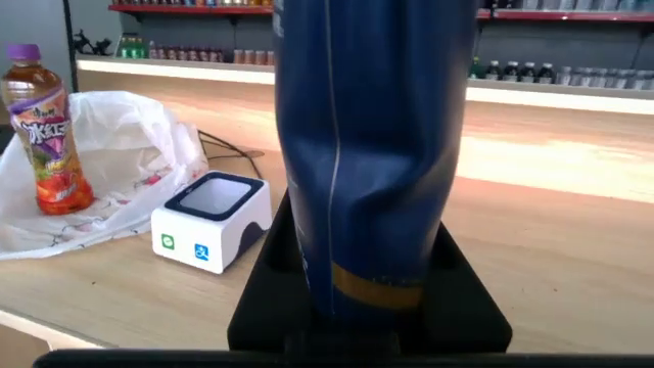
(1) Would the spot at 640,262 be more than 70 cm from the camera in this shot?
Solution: No.
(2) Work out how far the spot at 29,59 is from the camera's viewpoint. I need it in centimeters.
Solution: 40.4 cm.
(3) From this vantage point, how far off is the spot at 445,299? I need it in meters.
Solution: 0.073 m.
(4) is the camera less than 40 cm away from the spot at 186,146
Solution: No.
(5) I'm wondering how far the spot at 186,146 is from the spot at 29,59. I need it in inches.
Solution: 8.5 in.
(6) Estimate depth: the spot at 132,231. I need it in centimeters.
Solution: 40.7 cm.
